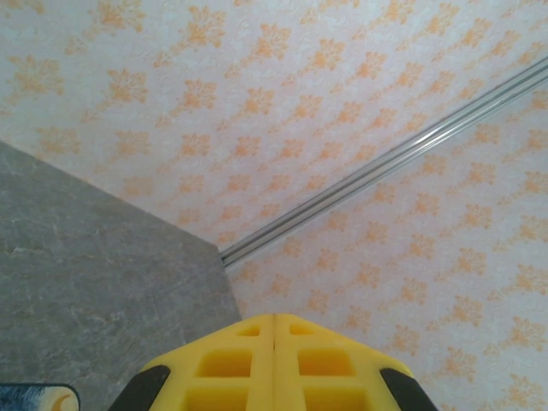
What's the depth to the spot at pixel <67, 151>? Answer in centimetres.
approximately 46.8 centimetres
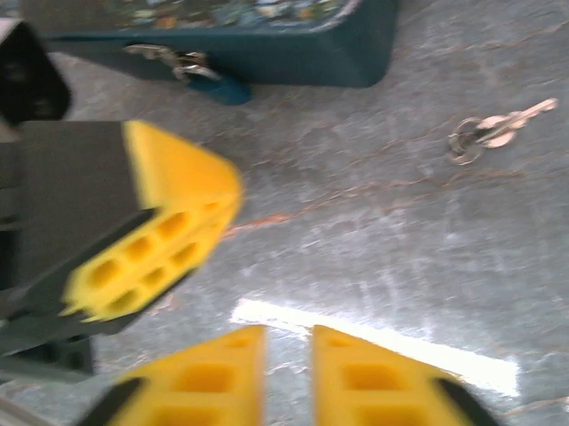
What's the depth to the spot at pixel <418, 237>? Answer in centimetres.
approximately 16.4 centimetres
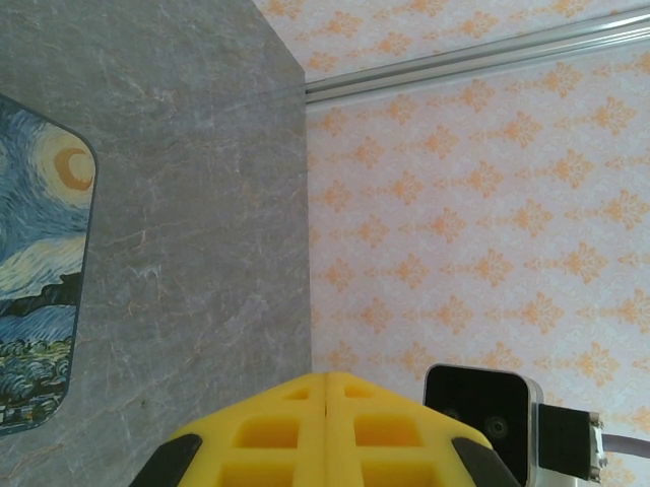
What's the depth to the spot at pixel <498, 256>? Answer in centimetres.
approximately 61.1 centimetres
